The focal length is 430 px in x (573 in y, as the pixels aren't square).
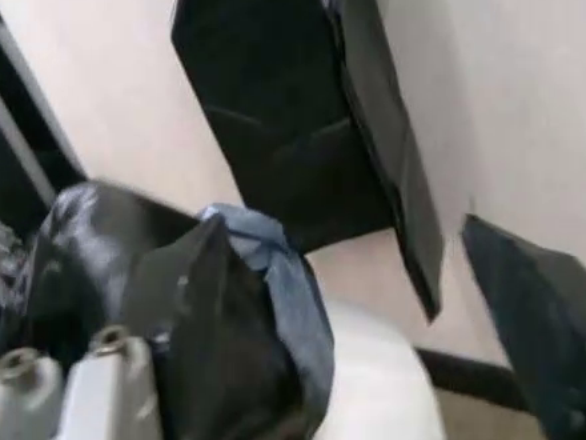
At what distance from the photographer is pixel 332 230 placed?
511 millimetres

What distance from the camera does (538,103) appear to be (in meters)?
0.357

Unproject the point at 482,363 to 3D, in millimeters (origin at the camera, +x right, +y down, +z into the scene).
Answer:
(239, 135, 536)

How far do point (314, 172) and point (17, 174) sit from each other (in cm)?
102.5

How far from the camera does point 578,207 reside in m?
0.380

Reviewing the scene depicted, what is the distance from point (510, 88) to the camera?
14.33 inches

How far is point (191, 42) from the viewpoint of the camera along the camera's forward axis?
1.396 feet

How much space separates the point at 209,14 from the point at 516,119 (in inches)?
11.34

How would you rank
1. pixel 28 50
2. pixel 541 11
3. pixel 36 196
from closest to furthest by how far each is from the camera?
pixel 541 11 < pixel 28 50 < pixel 36 196

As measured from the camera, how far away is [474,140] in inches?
15.87

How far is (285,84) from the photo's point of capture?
445 millimetres

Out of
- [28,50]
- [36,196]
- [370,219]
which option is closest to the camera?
[370,219]

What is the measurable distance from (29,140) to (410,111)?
1.129 metres

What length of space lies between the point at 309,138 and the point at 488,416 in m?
0.356

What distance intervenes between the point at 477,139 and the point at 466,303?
0.563 ft

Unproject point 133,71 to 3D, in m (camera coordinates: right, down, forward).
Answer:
(-0.224, -0.156, 0.612)

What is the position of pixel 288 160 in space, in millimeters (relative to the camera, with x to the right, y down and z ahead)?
(-6, -49, 483)

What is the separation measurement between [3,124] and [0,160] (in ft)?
0.232

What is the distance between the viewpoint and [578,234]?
1.283ft

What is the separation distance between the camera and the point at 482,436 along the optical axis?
1.756ft

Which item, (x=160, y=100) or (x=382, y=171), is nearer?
(x=382, y=171)

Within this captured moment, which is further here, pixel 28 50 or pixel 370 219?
pixel 28 50
